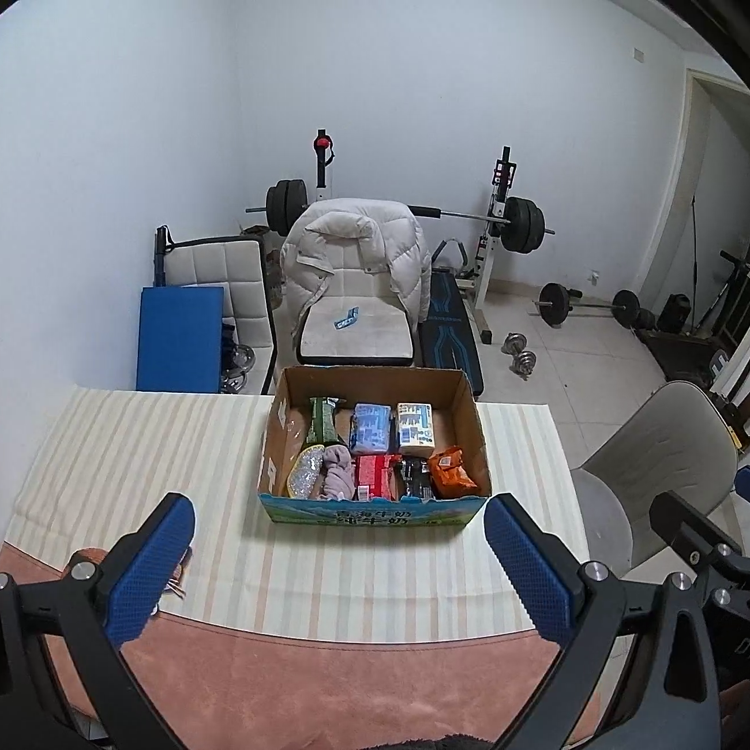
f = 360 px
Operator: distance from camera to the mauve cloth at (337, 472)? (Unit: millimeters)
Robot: 526 millimeters.
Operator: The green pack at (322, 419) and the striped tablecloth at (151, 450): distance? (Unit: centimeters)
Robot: 33.6 centimeters.
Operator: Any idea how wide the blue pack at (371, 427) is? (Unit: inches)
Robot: 2.5 inches.
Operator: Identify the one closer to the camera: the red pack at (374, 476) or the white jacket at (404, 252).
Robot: The red pack.
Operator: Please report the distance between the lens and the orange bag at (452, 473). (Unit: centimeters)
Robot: 48.3 centimeters.
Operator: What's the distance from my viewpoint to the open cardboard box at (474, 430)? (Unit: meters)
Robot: 0.515 meters.
